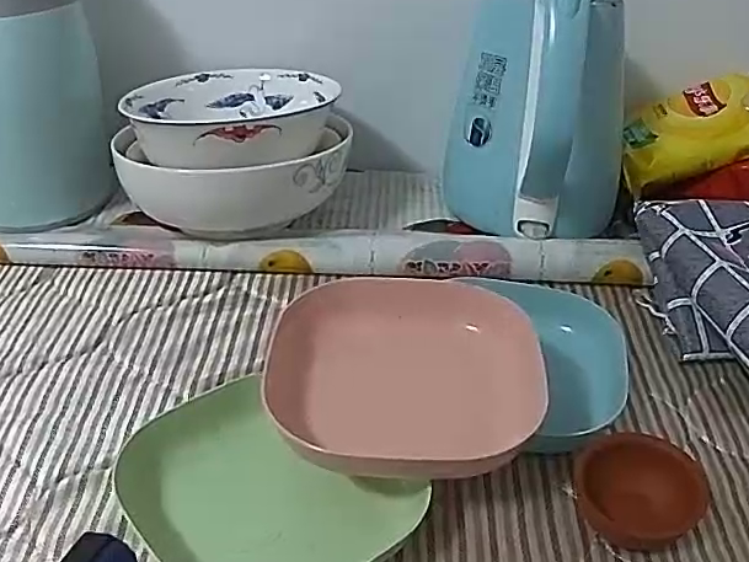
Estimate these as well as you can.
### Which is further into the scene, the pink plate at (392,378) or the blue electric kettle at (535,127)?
The blue electric kettle.

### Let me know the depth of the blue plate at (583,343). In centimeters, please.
Approx. 49.2 centimeters.

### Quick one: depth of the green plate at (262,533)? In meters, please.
Approx. 0.358 meters.

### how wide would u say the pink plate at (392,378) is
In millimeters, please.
Approx. 144 millimeters.

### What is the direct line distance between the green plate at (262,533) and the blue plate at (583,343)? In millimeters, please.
Approx. 241 millimeters.

